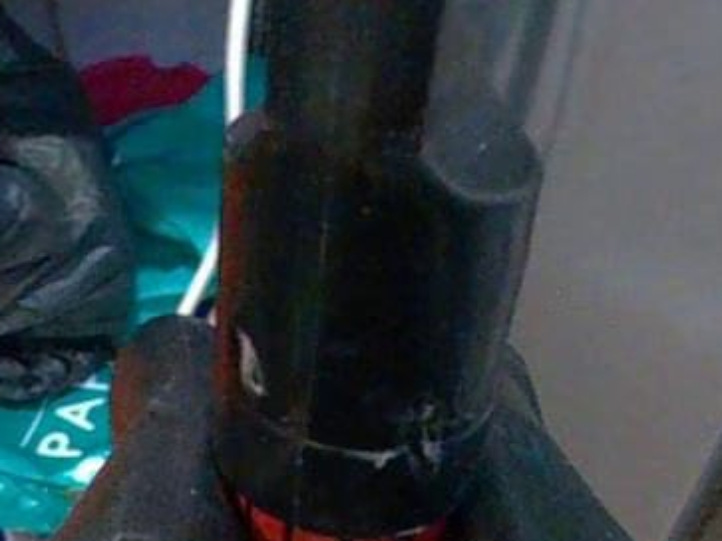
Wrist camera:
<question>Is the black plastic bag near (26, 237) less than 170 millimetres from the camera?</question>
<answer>Nope</answer>
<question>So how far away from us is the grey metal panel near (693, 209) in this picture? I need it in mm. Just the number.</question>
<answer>419</answer>
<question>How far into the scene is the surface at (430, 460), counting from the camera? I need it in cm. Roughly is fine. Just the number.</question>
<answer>6</answer>
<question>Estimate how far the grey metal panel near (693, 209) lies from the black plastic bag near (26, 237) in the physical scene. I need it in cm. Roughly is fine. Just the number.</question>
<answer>33</answer>
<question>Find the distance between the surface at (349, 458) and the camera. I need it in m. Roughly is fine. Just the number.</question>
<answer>0.06</answer>
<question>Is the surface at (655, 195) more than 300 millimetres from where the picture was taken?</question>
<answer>Yep</answer>
